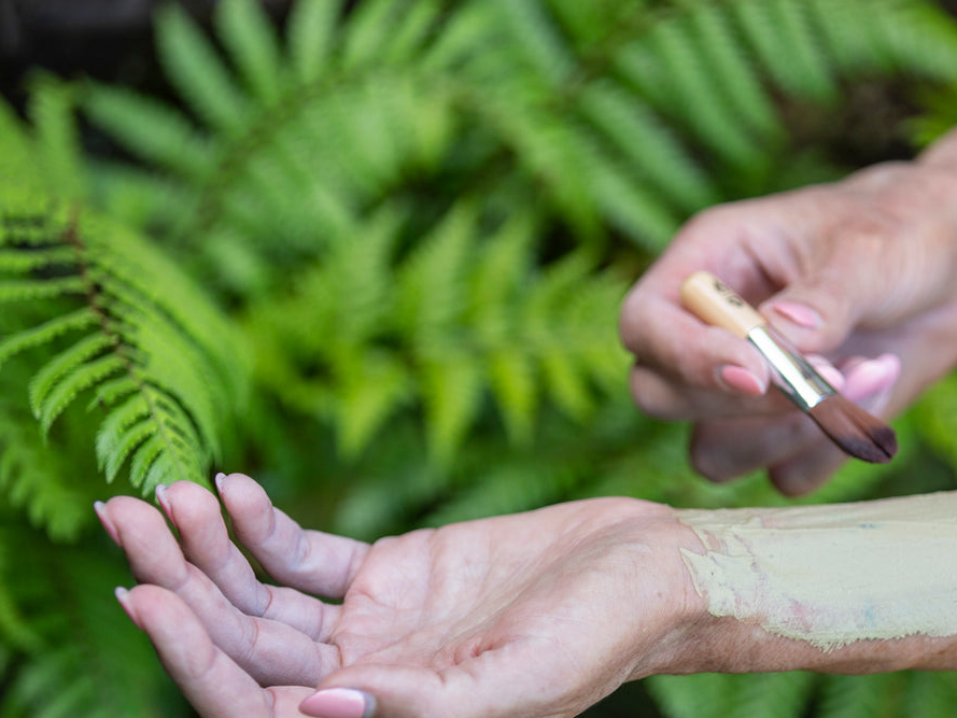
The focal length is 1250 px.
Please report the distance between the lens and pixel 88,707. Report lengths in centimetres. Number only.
45.9
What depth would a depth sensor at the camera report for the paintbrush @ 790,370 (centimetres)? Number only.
34.8
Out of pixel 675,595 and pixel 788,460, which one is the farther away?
pixel 788,460
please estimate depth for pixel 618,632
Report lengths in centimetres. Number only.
28.7
